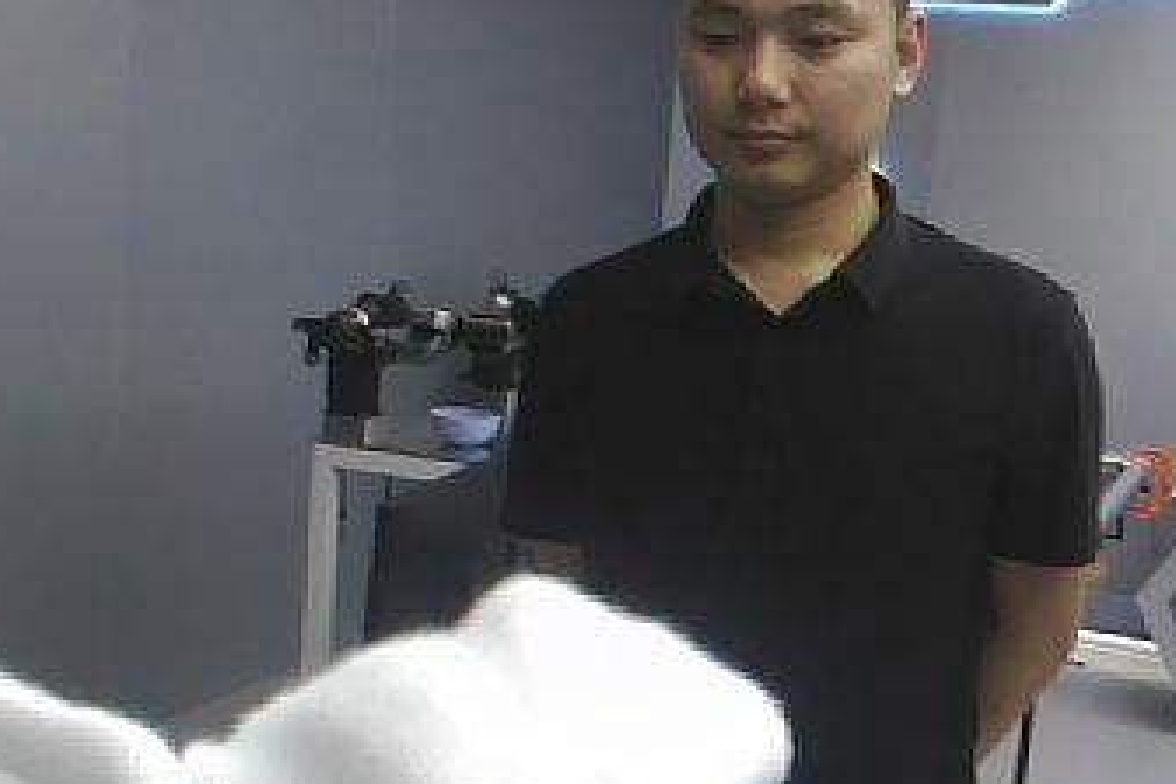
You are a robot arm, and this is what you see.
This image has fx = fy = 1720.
Input: What's the physical length of the sleeve @ x=1051, y=467?
A: 159 centimetres
B: 39 centimetres
C: 19 centimetres
D: 78 centimetres
Output: C
